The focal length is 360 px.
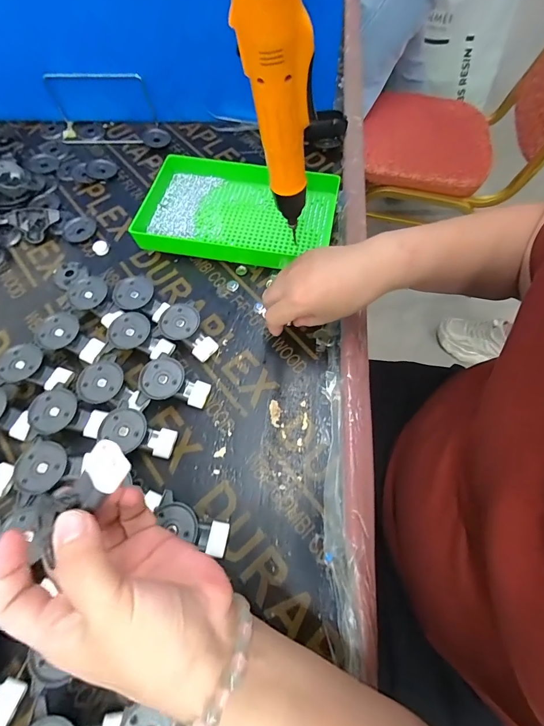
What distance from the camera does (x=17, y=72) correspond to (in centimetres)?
51.5

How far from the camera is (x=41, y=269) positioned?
18.55 inches

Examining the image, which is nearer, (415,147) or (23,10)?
(23,10)

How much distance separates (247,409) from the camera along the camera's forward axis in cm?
38.0

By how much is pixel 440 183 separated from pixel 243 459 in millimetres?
937

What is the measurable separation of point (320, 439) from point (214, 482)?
0.110 m

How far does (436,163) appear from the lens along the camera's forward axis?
110.3 centimetres

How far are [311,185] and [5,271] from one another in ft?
1.360

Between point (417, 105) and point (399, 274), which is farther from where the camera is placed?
point (417, 105)

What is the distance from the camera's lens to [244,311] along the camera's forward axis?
16.82 inches

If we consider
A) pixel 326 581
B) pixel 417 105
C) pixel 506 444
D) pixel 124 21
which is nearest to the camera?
pixel 506 444

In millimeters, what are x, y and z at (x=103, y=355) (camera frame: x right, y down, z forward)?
(-179, -10, 396)

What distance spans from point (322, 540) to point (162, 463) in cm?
16.6

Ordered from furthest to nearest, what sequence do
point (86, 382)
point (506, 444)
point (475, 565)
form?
point (86, 382), point (475, 565), point (506, 444)

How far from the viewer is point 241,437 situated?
0.370 metres

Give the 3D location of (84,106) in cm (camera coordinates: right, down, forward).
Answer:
(-30.0, -41.4, 56.0)

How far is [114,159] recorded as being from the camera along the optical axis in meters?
0.539

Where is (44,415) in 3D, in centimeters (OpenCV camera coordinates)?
(-21.6, 4.8, 36.3)

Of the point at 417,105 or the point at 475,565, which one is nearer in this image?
the point at 475,565

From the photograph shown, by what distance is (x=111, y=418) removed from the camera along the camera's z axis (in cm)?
35.6

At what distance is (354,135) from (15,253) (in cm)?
51.8

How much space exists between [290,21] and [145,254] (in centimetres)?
33.7

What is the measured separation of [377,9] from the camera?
785 mm
